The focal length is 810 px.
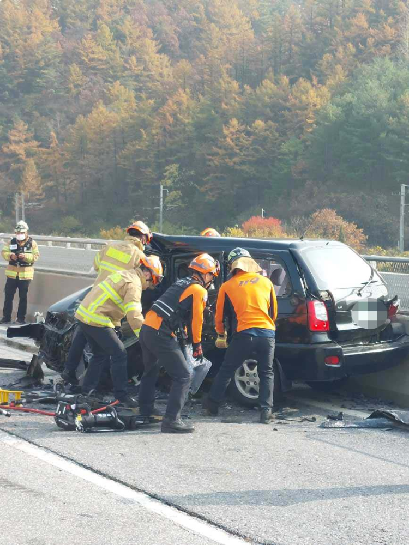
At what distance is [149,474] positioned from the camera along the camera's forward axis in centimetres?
545

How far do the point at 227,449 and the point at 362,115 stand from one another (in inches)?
2970

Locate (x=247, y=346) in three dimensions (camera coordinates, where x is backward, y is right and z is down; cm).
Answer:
(-703, 38, 64)

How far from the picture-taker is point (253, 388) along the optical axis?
24.7 ft

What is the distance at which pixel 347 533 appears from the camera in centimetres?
433

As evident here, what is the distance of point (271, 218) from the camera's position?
79.1 metres

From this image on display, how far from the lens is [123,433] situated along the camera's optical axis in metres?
6.76

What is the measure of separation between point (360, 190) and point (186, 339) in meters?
73.9

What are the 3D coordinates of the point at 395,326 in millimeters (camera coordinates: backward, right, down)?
(-7738, 1831, 521)

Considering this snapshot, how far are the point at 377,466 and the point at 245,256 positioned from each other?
2.28 m

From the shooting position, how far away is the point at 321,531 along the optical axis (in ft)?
14.3

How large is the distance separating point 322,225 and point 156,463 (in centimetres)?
6249

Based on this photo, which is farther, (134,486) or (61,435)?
(61,435)

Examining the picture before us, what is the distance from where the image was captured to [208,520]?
4516 millimetres

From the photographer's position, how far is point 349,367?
7.11 metres

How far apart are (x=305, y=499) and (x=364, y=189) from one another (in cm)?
7594

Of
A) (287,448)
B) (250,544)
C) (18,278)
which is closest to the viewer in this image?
(250,544)

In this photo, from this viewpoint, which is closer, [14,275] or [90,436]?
[90,436]

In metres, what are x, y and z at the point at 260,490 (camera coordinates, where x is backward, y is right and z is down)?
(-5.09, 0.36, 1.38)

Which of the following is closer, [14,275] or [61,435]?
[61,435]

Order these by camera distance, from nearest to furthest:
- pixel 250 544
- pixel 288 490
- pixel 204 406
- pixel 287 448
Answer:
pixel 250 544 → pixel 288 490 → pixel 287 448 → pixel 204 406

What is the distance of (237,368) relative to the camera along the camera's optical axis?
7324 millimetres

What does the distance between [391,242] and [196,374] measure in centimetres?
6858
